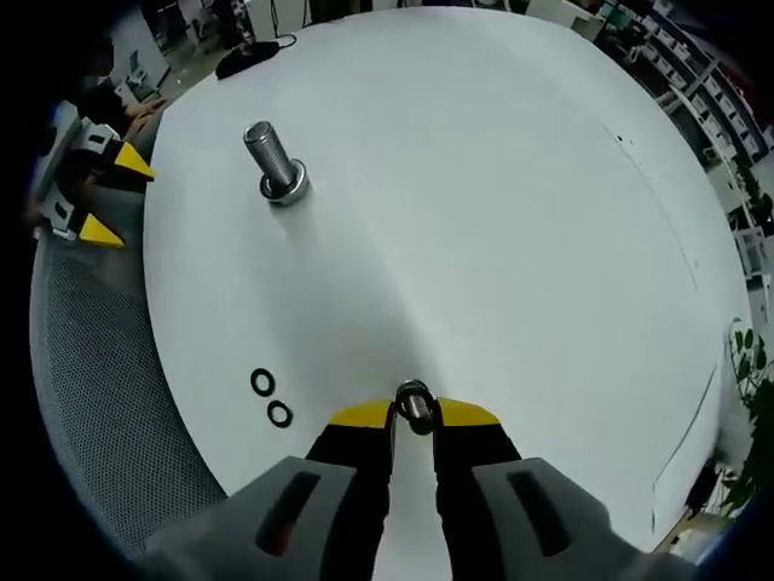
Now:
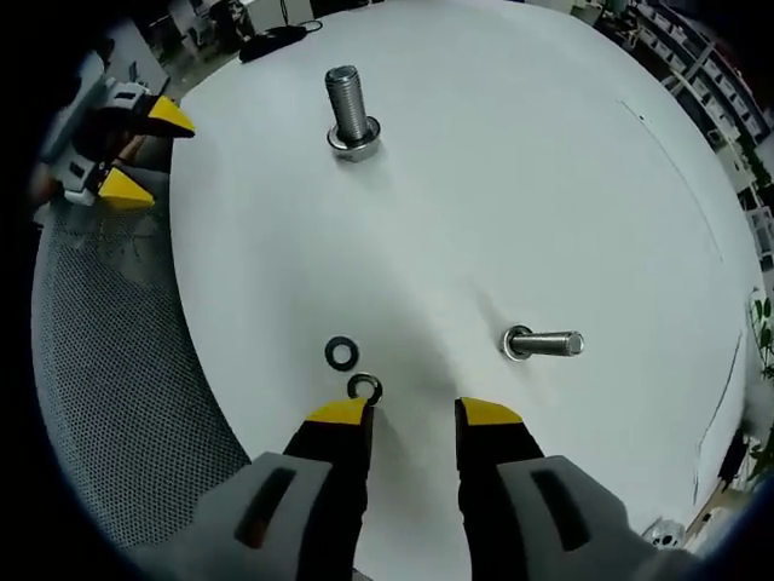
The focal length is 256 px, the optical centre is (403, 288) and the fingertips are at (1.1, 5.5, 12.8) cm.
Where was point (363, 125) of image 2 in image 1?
[290, 171]
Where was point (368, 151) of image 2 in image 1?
[295, 197]
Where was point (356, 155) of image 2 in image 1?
[284, 200]
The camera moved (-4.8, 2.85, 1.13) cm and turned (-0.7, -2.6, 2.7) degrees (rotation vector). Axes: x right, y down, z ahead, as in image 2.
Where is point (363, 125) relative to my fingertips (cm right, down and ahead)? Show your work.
Match in image 1: (290, 171)
Lens distortion: too large to triangulate
Depth: about 13.8 cm
Right of the camera: about -2.6 cm
Down from the camera: about -10.4 cm
Offset = (right, down, depth) - fingertips = (-2.6, -10.4, 13.8) - (1.1, 5.5, 12.8) = (-3.7, -15.9, 1.0) cm
Would closing now pinch that exact spot? no
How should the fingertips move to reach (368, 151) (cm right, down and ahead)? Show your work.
Match in image 1: (295, 197)
Lens distortion: too large to triangulate
Depth: about 15.5 cm
Right of the camera: about -2.4 cm
Down from the camera: about -9.3 cm
Offset = (right, down, depth) - fingertips = (-2.4, -9.3, 15.5) - (1.1, 5.5, 12.8) = (-3.5, -14.8, 2.7) cm
Would closing now pinch that exact spot? no
